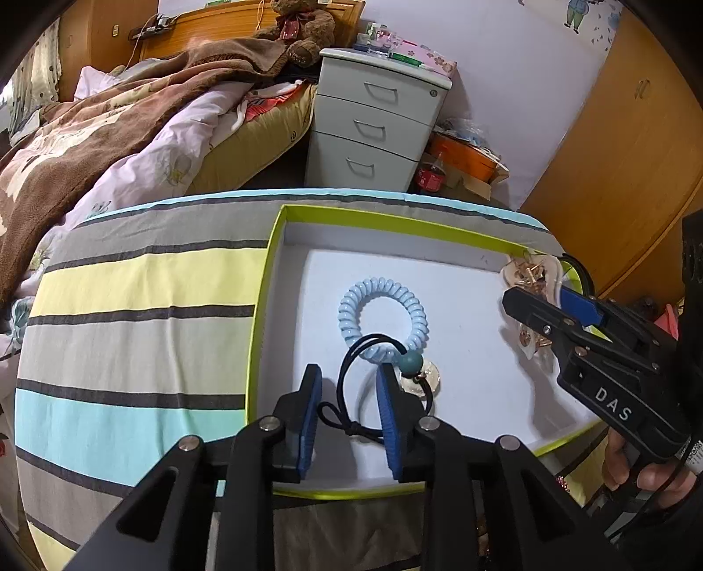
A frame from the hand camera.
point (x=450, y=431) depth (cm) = 7.3
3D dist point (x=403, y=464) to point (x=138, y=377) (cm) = 13.7
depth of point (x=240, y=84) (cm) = 50.9
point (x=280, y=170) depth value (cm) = 102.0
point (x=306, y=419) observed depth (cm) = 8.2
